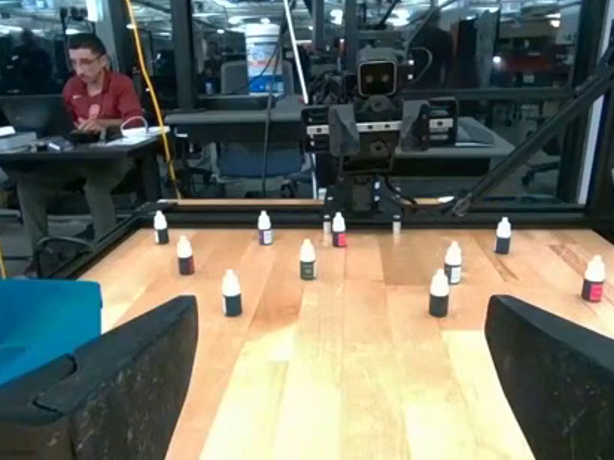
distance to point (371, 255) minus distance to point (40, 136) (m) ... -1.43
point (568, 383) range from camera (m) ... 0.08
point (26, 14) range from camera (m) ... 3.11
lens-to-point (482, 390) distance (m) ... 0.38
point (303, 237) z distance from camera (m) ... 0.73
